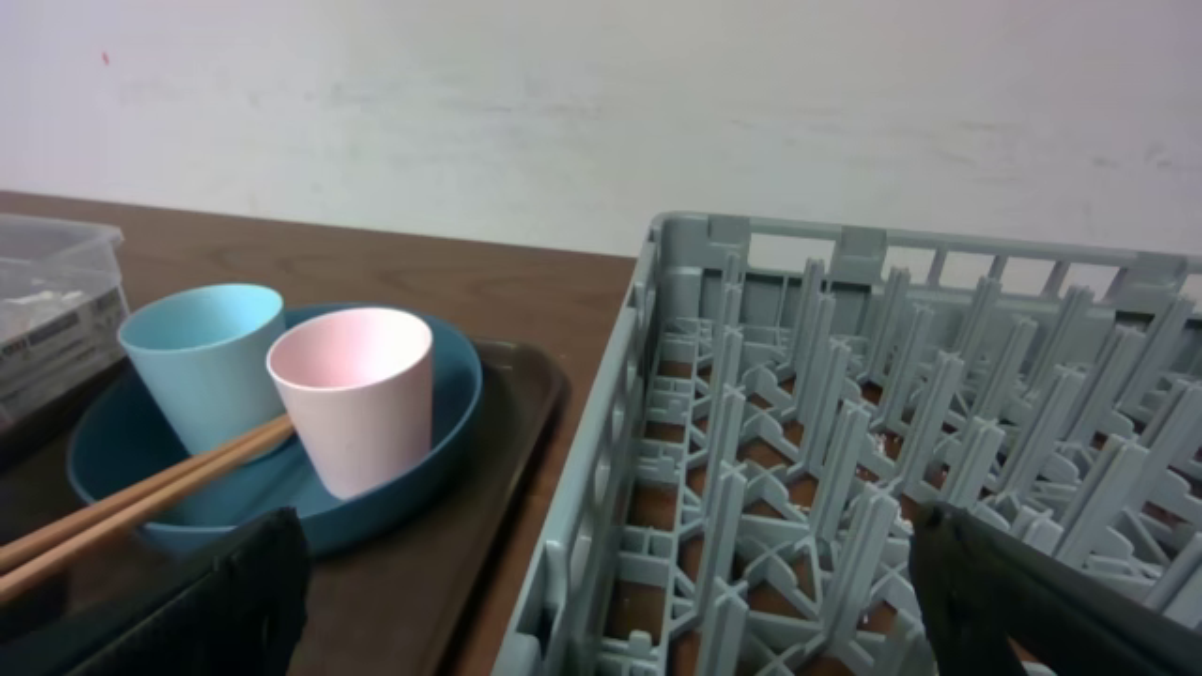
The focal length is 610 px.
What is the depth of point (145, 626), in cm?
6.3
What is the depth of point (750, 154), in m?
0.556
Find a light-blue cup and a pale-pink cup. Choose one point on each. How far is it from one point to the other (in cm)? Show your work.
Light-blue cup: pixel (215, 355), depth ≈ 29.1 cm
Pale-pink cup: pixel (348, 363), depth ≈ 32.4 cm
Difference across the image ≈ 5.2 cm
Depth difference = 32.4 - 29.1 = 3.3 cm
Total distance = √(difference across the image² + depth difference²) = √(5.2² + 3.3²) = 6.2 cm
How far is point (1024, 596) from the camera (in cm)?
7.1
